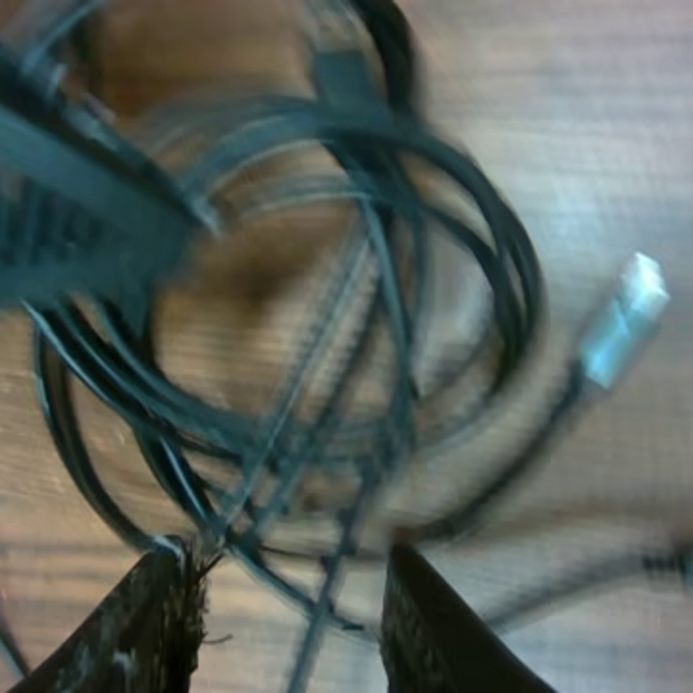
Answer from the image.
The span of the silver-tipped plug at pixel (622, 326) along its longest direction is 3 centimeters.
The distance between the lens and the silver-tipped plug at pixel (622, 326) is 17 centimeters.
